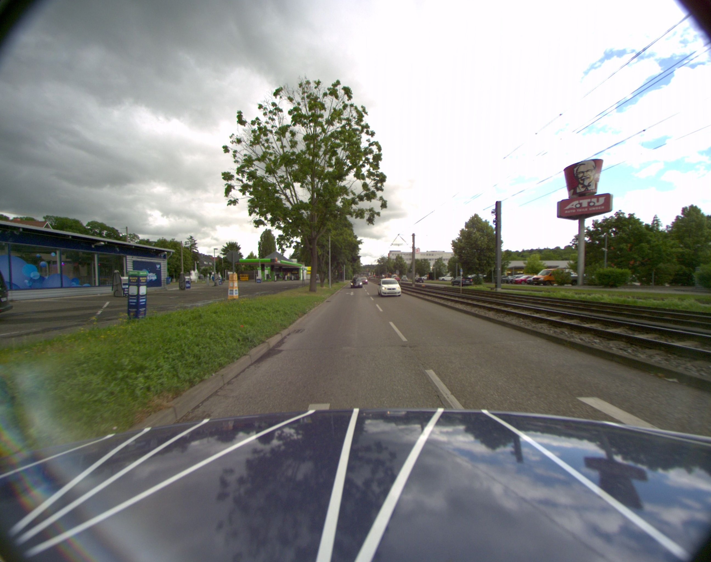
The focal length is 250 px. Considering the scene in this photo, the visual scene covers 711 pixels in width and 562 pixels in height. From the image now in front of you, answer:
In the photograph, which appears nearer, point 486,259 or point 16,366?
point 16,366

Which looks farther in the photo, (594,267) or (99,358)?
(594,267)

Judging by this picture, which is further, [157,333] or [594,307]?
[594,307]

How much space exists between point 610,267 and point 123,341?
36.2 meters

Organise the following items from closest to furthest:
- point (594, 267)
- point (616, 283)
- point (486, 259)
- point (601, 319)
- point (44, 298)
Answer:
point (601, 319) → point (44, 298) → point (616, 283) → point (594, 267) → point (486, 259)

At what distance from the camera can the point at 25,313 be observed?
10732mm

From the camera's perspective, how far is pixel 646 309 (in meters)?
10.0

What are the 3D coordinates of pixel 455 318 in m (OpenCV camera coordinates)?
(3.99, 1.39, 10.11)

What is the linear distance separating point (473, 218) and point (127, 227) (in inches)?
1915

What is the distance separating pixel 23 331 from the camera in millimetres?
7310

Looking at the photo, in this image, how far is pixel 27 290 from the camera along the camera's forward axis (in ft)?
44.9

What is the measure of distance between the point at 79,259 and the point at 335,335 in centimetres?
2301

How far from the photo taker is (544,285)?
108 ft

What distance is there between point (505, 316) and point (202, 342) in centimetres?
971

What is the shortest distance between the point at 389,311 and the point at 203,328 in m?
8.72

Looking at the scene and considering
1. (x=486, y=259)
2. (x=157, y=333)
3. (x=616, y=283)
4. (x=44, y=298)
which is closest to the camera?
(x=157, y=333)

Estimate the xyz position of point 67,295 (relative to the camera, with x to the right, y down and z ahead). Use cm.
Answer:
(-1828, 73, 1579)

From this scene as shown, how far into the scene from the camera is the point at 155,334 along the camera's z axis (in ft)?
19.5

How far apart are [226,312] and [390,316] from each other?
6604 millimetres

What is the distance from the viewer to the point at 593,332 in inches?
273

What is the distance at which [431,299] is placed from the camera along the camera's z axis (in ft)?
54.8

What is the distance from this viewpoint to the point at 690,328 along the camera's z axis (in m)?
6.83

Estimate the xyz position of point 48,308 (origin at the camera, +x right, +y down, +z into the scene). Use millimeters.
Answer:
(-15244, 1221, 12342)
